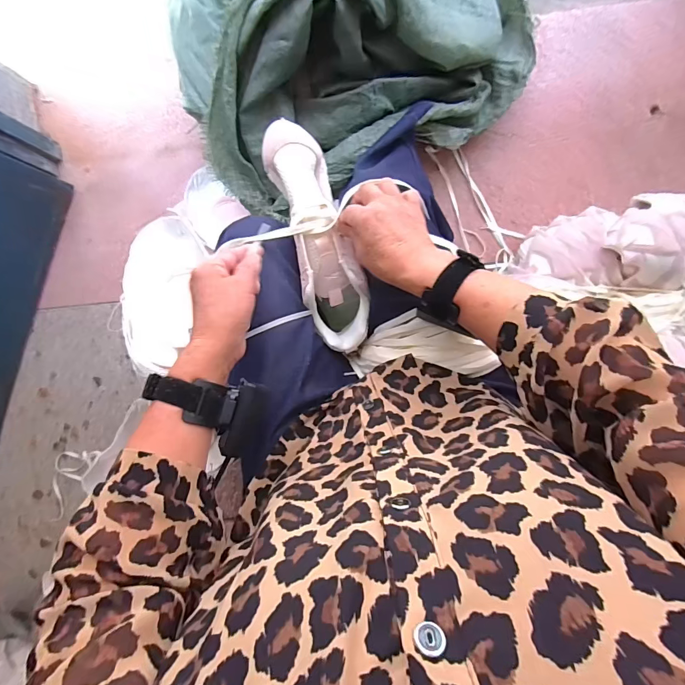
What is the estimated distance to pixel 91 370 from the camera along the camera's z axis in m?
0.940

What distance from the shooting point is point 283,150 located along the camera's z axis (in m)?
0.401

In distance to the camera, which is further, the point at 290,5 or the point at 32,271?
the point at 32,271

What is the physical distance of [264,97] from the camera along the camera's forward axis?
2.100 feet

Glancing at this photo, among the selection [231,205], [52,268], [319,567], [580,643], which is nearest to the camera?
[580,643]

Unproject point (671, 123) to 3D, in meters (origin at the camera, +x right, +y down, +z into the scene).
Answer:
(0.712, -0.473, 0.829)

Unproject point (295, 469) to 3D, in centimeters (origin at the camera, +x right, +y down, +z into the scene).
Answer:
(-4.1, 11.0, 33.2)

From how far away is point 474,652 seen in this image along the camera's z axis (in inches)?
5.70

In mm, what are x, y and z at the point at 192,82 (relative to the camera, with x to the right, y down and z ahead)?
(-274, -475, 707)

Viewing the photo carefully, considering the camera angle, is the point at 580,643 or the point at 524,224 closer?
the point at 580,643

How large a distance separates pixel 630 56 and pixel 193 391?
1106 millimetres

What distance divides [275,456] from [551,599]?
0.296m

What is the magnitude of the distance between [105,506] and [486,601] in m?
0.244

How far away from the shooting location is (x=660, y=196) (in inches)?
26.95

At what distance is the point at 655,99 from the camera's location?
82.6cm

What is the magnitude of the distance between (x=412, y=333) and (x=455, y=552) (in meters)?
0.272

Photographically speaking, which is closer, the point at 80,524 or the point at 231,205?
the point at 80,524

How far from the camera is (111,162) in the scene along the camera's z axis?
0.857 m

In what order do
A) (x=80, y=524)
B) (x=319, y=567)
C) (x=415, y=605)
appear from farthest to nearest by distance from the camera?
(x=80, y=524) > (x=319, y=567) > (x=415, y=605)

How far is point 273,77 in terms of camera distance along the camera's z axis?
0.607 meters

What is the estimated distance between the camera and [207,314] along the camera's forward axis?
1.057ft

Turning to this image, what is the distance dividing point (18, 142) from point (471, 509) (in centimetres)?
104.5

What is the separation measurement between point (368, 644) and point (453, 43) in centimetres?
79.4
